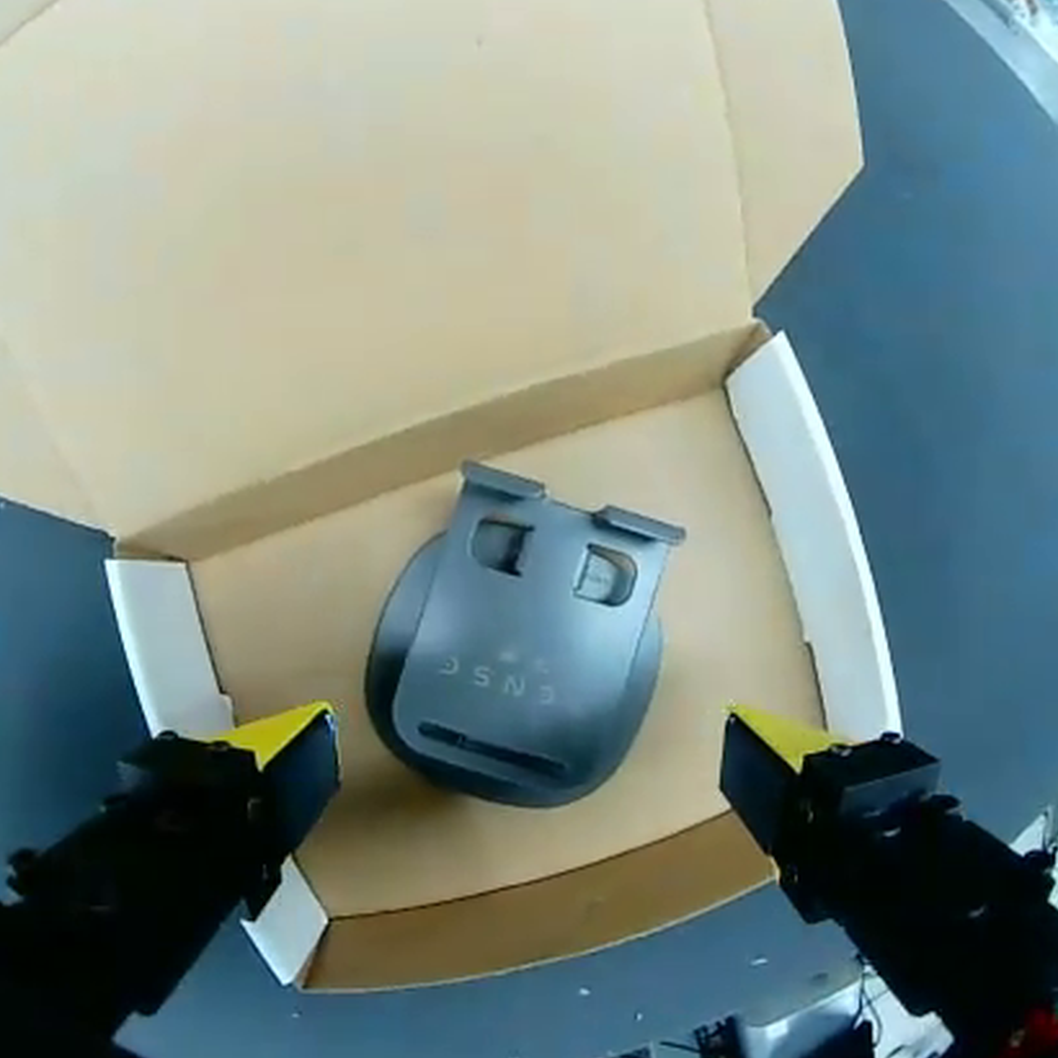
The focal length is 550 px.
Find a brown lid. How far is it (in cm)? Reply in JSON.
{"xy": [352, 202], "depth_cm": 9.0}
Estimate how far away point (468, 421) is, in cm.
13.2
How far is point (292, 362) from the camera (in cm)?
10.6
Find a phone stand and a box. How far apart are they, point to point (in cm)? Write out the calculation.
Phone stand: at (517, 651), depth ≈ 13.4 cm
Box: at (814, 522), depth ≈ 13.3 cm
Offset across the image ≈ 8.6 cm
Depth offset = 13.4 - 13.3 = 0.1 cm
Distance = √(offset across the image² + depth offset²) = √(8.6² + 0.1²) = 8.6 cm
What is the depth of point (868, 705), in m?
0.125
